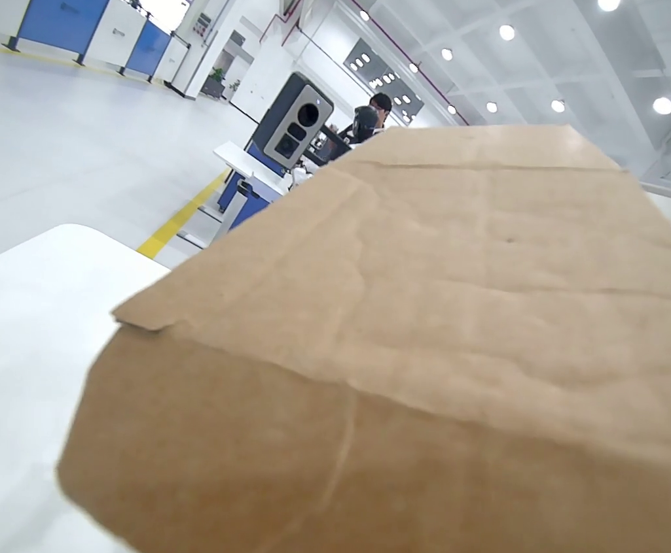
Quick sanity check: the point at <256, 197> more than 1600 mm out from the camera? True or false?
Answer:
False.
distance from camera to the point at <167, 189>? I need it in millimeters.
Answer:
2843 mm.
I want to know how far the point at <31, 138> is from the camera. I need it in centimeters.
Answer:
208 cm.
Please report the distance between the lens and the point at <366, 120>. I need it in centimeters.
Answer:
241 cm.
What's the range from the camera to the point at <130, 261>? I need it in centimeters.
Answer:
57 cm.
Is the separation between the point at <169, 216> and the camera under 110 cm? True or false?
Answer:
False.
